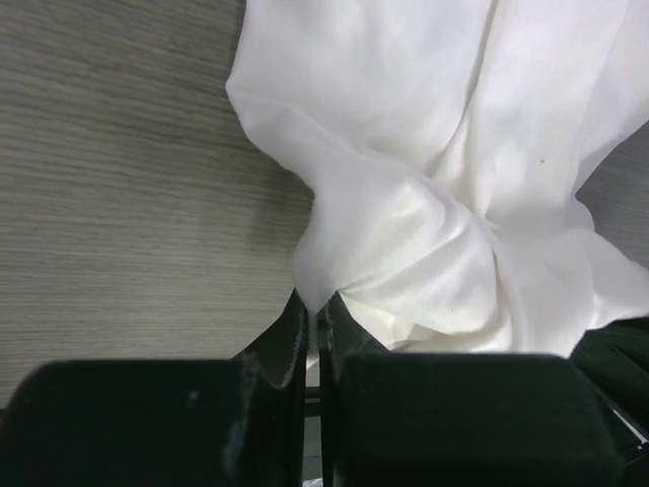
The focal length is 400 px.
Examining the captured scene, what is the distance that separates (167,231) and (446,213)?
11.4 centimetres

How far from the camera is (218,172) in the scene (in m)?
0.158

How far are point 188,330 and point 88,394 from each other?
0.603 ft

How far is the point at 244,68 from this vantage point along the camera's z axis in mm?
135

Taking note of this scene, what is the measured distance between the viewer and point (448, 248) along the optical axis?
0.482 feet

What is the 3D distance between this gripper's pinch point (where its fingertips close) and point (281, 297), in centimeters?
6.8

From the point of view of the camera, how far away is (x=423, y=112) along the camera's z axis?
0.511ft

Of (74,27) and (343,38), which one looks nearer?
(74,27)

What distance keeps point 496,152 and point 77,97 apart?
0.159m

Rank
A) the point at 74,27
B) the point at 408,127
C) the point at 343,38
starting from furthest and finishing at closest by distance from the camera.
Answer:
the point at 408,127, the point at 343,38, the point at 74,27

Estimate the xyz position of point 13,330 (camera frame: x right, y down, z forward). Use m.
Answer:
(-0.136, 0.037, 0.172)

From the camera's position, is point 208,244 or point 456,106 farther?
point 208,244

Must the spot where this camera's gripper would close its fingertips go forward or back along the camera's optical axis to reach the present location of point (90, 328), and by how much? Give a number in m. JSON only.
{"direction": "forward", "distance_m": 0.035}

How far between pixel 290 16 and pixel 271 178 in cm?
6.1

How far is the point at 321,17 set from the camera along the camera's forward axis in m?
0.133

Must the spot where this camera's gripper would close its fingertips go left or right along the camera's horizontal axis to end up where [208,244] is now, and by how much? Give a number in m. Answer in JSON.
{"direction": "left", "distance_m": 0.049}

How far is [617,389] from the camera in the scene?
0.188 metres

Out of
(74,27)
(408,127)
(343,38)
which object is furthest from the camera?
(408,127)

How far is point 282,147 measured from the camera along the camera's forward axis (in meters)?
0.151

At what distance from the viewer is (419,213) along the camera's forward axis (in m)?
0.142

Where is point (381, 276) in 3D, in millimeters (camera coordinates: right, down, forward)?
(20, 11, 143)

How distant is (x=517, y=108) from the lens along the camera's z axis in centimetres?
16.4

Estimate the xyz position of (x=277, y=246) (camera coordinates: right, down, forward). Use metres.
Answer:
(-0.023, 0.000, 0.191)

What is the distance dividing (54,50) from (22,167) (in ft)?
0.138

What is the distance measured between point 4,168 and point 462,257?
0.163 meters

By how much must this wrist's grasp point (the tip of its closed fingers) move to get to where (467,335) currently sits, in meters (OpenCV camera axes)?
(0.060, 0.017, 0.008)

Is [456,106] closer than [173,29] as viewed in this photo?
No
